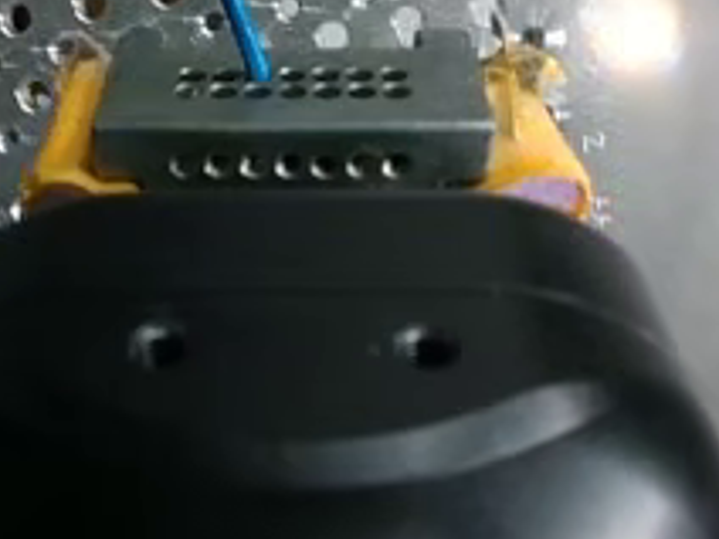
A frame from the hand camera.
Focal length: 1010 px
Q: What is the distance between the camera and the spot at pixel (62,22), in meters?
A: I'd say 0.256 meters.
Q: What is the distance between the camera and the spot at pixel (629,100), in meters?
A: I'd say 0.273 meters.
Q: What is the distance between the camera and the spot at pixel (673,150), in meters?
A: I'd say 0.278 meters.
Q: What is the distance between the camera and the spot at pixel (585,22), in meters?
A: I'd say 0.267 meters.
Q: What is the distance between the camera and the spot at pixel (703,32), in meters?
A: I'd say 0.270 meters.
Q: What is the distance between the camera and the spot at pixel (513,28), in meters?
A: I'd say 0.266 meters.
